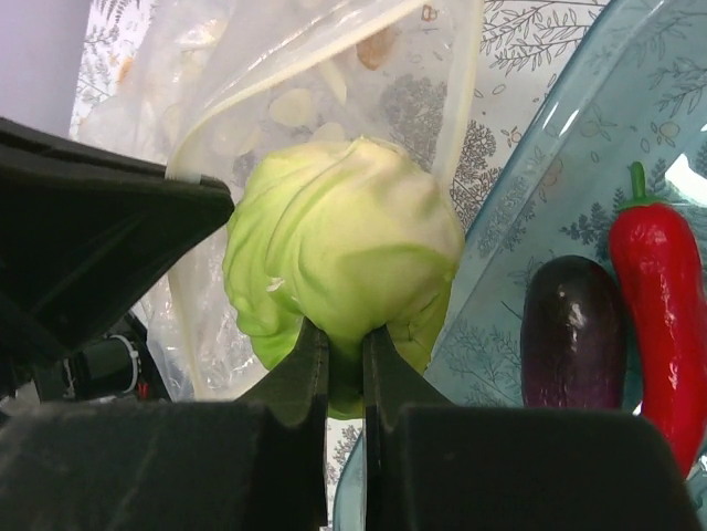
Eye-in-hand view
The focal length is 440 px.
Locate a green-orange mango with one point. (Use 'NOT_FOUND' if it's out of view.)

NOT_FOUND

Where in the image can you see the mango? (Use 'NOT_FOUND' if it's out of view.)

NOT_FOUND

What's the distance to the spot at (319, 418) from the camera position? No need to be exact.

Approximately 6 centimetres.

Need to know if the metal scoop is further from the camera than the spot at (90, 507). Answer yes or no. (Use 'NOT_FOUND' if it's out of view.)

NOT_FOUND

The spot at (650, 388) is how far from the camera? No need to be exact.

Around 18 centimetres.

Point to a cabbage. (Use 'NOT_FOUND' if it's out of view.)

(343, 231)

